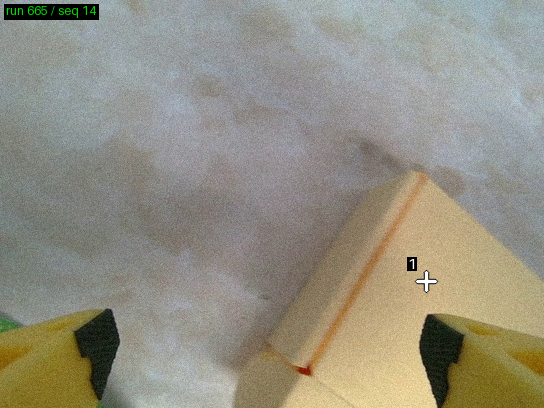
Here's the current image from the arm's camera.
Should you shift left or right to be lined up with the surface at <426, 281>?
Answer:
right
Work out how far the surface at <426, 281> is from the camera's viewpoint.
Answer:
around 0.143 m
